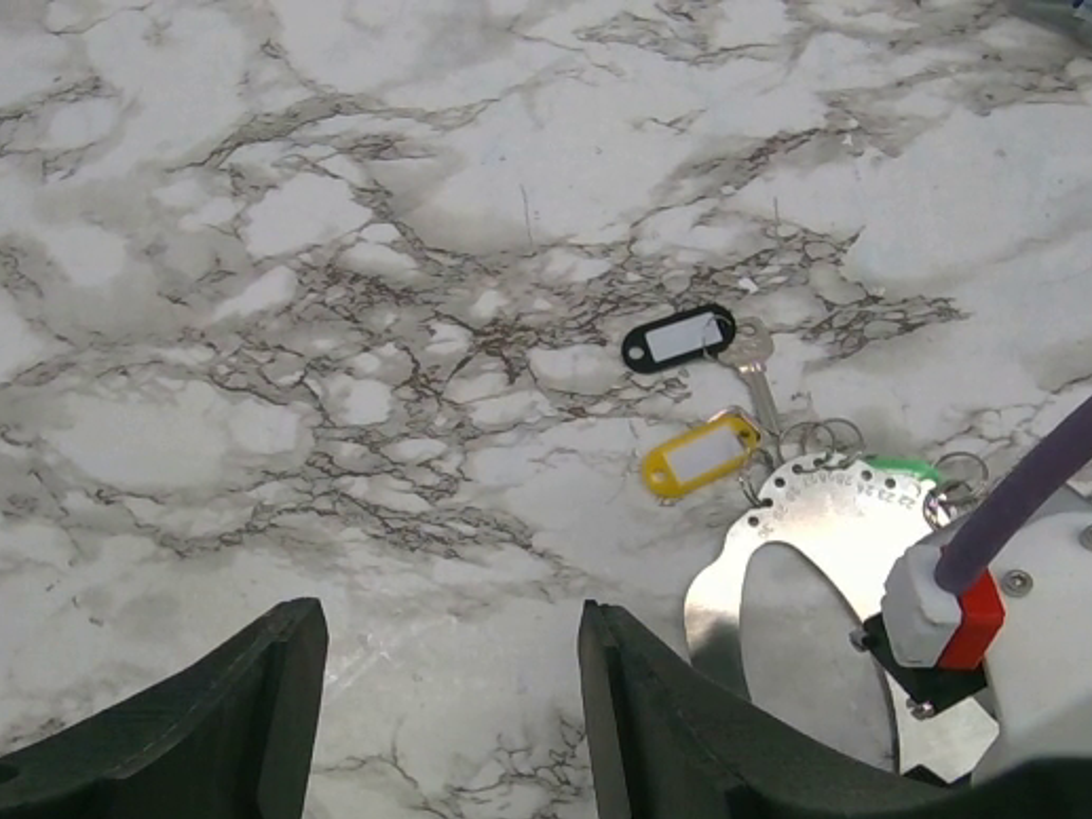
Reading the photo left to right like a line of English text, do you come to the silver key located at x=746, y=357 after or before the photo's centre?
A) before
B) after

B

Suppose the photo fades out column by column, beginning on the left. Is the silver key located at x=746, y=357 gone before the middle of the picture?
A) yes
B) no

B

